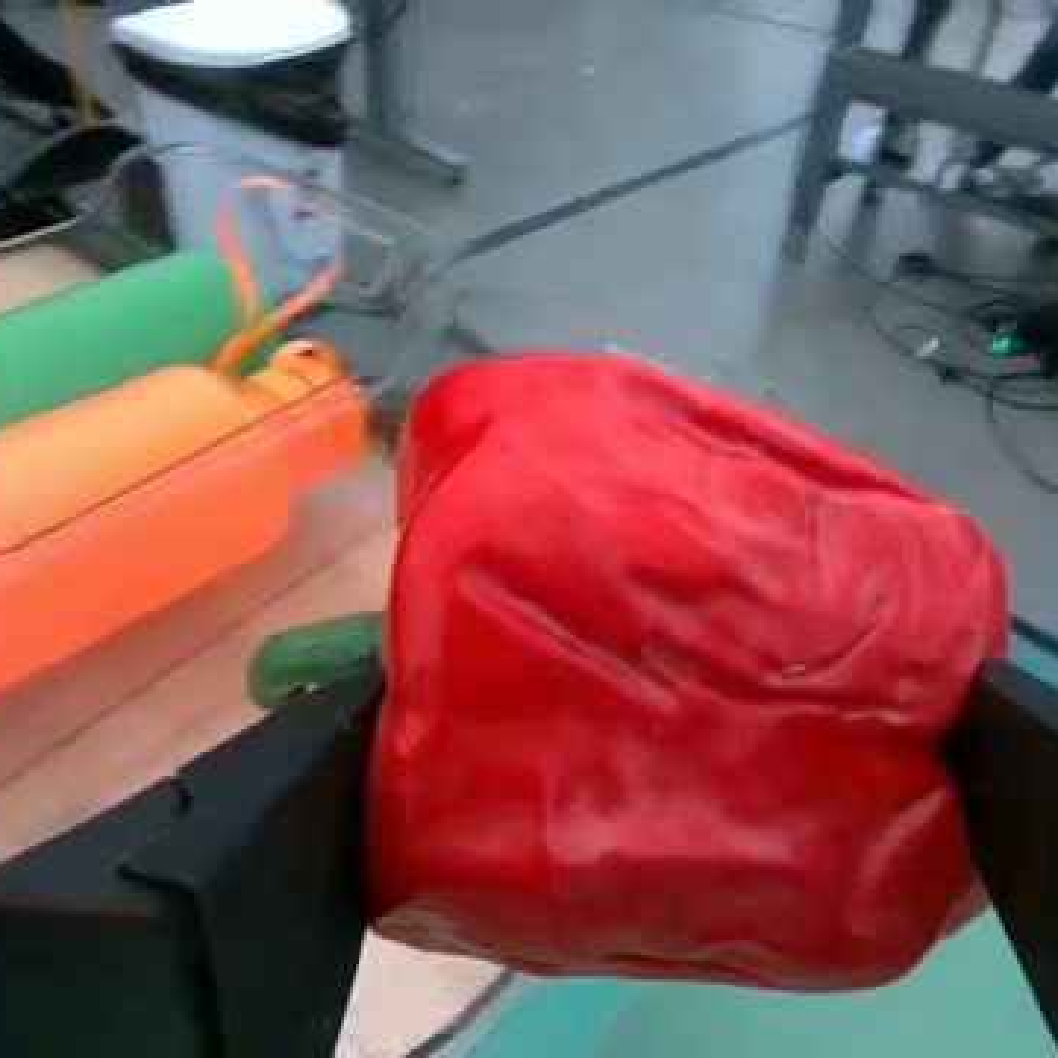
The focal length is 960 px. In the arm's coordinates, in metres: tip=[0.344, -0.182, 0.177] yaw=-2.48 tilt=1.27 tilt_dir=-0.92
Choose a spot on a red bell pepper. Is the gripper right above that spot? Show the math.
Red bell pepper: pixel (677, 706)
Going straight down, the gripper lands at: (666, 699)
Gap right in the image: about -0.004 m
Gap up in the image: about -0.023 m
Image right, in the arm's axes = (cos(yaw), sin(yaw)) = (cos(-2.48), sin(-2.48)) = (-0.789, -0.614)
Image up, in the arm's axes = (-sin(yaw), cos(yaw)) = (0.614, -0.789)
Move = gap right * image right + gap up * image up = -0.004 * (-0.789, -0.614) + (-0.023) * (0.614, -0.789) = (-0.011, 0.021) m
Goal = tip + move = (0.344, -0.182) + (-0.011, 0.021) = (0.333, -0.161) m
Distance to move = sqrt((-0.011)^2 + 0.021^2) = 0.024 m
Lined up (within 0.02 m)? 0.024 >= 0.02, so no
